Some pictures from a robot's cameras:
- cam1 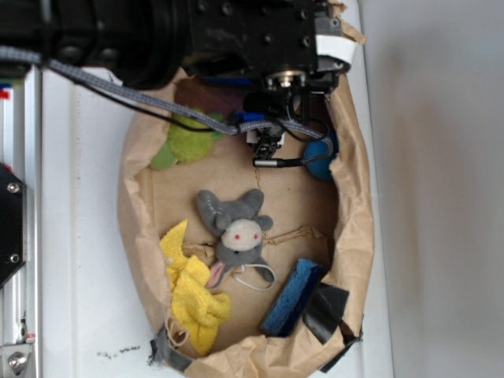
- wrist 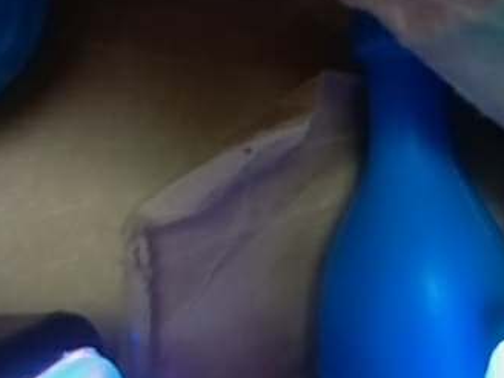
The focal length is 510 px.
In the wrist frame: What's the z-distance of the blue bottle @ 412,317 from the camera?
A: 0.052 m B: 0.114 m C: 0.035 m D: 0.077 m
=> D
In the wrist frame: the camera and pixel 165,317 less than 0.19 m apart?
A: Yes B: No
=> A
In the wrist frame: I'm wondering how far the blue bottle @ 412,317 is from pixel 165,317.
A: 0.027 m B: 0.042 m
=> B
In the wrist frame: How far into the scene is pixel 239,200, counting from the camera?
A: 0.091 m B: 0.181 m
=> A
